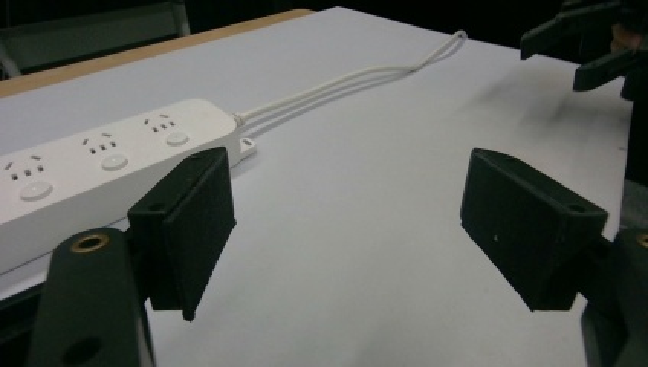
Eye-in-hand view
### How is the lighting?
The lighting is rather dim, with a dark background behind the table.

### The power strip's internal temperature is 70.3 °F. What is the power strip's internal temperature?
The power strip's internal temperature is 70.3 °F.

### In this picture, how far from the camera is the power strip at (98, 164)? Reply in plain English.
8.3 inches, roughly.

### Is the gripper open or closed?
The gripper is open, with a wide gap between its jaws.

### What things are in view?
A white power strip with its cord on a white tabletop, black gripper jaws in front, and another dark gripper-like object at the upper right.

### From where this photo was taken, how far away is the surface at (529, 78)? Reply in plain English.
It's about 17.3 inches away.

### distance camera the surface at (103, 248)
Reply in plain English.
The depth is 2.7 inches.

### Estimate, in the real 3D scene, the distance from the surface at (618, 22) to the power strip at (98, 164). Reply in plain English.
approx 17.7 inches

